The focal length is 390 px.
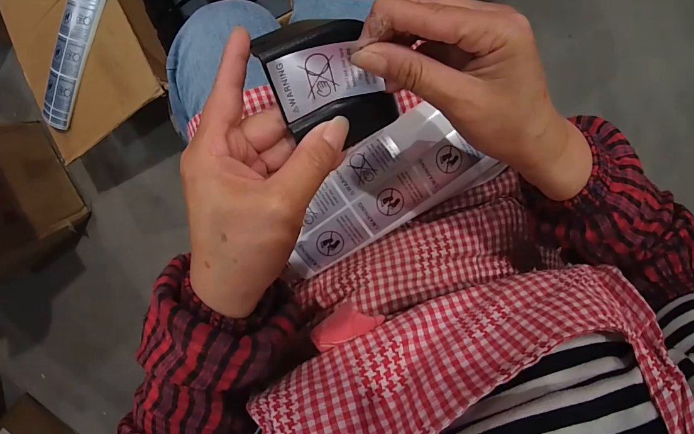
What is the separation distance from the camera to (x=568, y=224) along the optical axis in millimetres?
240

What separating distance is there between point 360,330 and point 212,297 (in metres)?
0.102

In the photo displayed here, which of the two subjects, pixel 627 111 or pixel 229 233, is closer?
pixel 229 233

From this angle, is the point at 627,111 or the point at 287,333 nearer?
the point at 287,333

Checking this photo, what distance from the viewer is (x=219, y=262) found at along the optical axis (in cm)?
17.9

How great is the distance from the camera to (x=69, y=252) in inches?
31.21

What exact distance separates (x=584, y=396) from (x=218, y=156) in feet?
0.726

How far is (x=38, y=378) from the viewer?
90.9cm

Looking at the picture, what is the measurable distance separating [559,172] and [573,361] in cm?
10.7

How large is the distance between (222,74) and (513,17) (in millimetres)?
150

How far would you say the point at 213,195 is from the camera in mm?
174

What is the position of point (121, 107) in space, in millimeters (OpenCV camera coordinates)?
(-331, -165, 489)

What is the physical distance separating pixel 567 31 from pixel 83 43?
987 millimetres

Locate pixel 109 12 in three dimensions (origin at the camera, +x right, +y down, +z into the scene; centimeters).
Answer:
(-34.3, -31.0, 43.8)

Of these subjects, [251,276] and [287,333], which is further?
[287,333]

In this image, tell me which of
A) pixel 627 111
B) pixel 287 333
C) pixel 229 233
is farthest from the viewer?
pixel 627 111

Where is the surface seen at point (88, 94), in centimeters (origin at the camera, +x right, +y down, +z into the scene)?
(-40.0, -19.4, 48.4)

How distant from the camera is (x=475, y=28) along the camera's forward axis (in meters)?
0.157

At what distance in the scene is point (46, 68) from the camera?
45.8cm

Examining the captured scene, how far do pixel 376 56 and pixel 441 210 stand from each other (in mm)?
193

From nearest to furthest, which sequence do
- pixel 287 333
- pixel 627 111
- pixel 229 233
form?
pixel 229 233, pixel 287 333, pixel 627 111

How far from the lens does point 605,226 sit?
0.215 m

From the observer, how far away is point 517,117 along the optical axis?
17.3 centimetres
